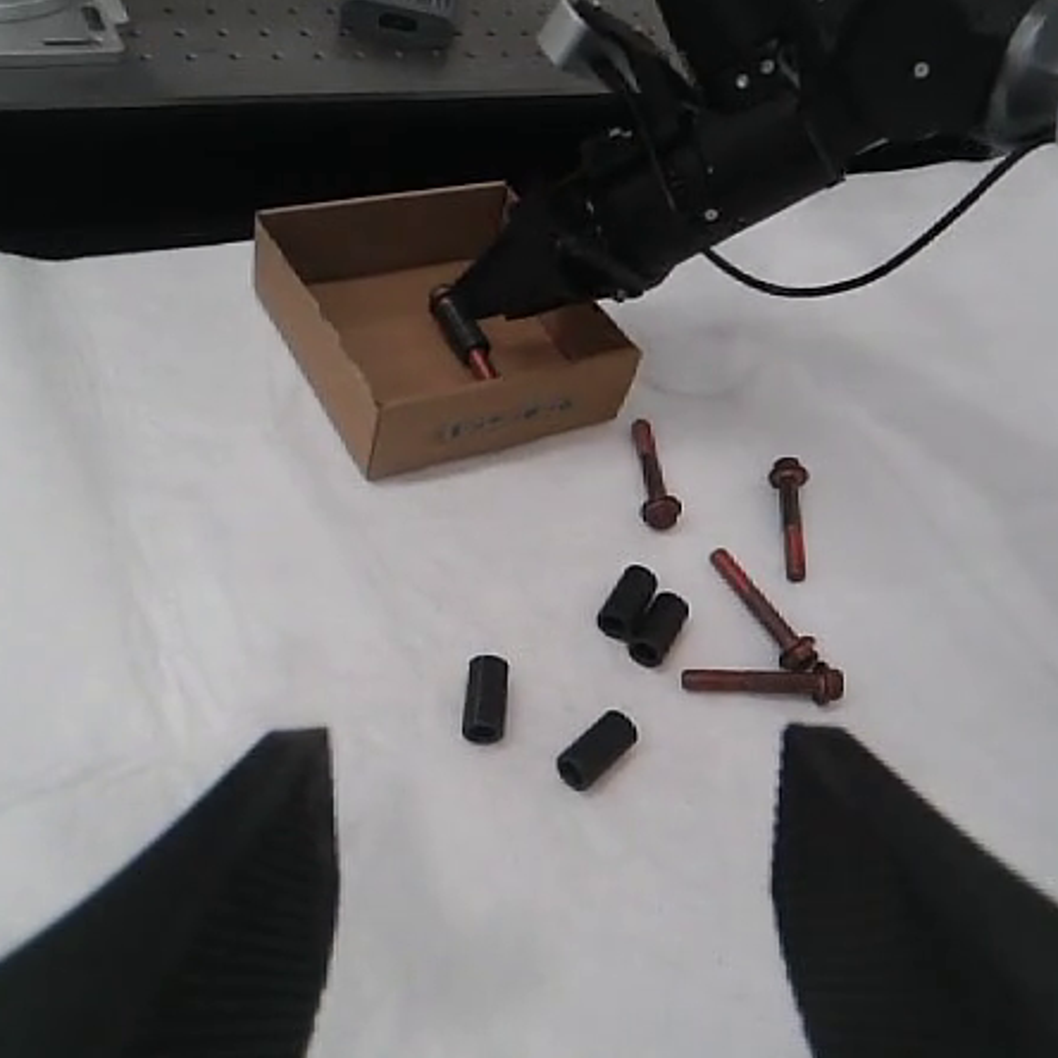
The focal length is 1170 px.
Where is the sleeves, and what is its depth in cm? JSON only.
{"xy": [487, 701], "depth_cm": 49.7}
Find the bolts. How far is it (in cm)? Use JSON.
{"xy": [797, 515], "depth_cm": 62.3}
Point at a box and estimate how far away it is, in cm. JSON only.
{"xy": [473, 418], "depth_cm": 58.4}
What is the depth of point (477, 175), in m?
0.78
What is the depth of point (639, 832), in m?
0.49
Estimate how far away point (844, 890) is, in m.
0.10
